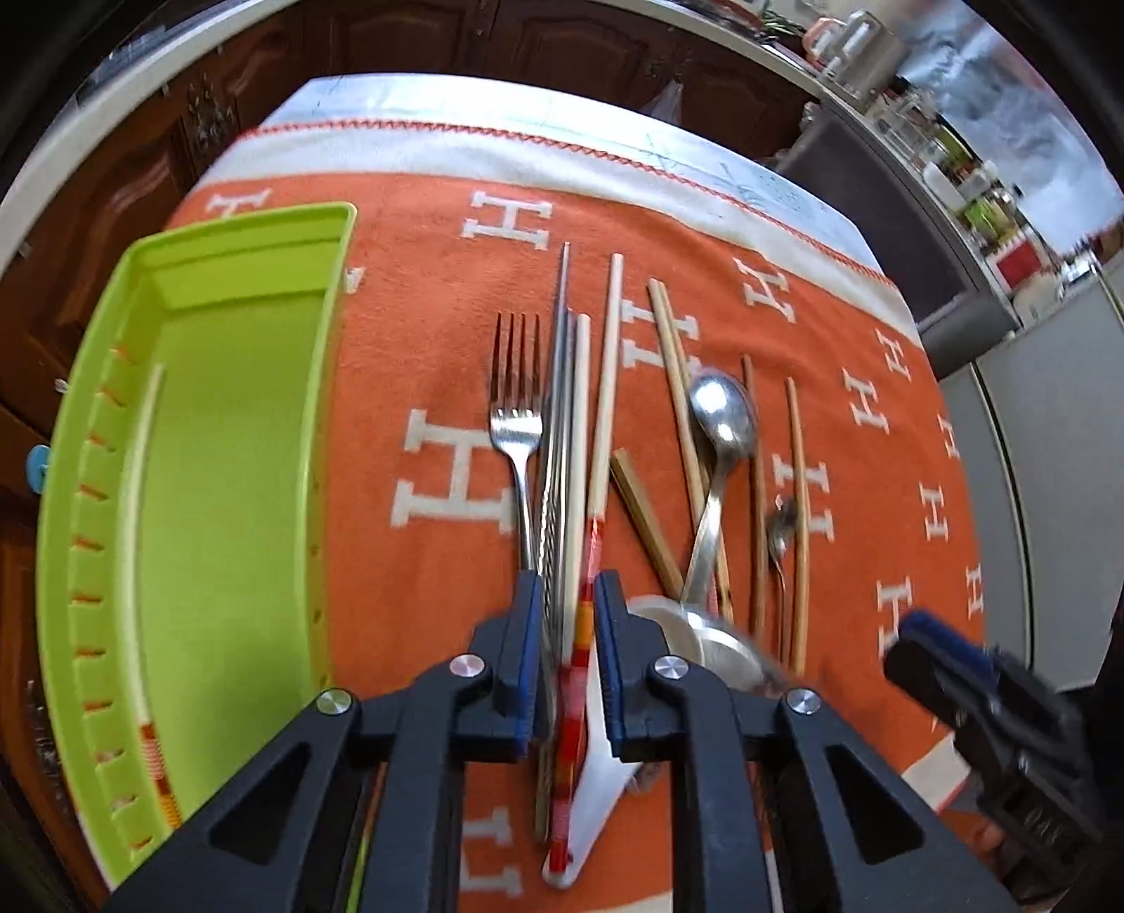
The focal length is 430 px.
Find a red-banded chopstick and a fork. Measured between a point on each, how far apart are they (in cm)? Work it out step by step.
Red-banded chopstick: at (575, 673), depth ≈ 14.0 cm
Fork: at (513, 407), depth ≈ 17.2 cm
Difference across the image ≈ 10.0 cm
Depth difference = 17.2 − 14.0 = 3.2 cm
Distance = √(difference across the image² + depth difference²) = √(10.0² + 3.2²) = 10.5 cm
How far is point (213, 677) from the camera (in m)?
0.107
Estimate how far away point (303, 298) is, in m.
0.159
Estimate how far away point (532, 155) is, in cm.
23.5
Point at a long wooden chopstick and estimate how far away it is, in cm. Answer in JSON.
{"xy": [790, 385], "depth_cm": 22.5}
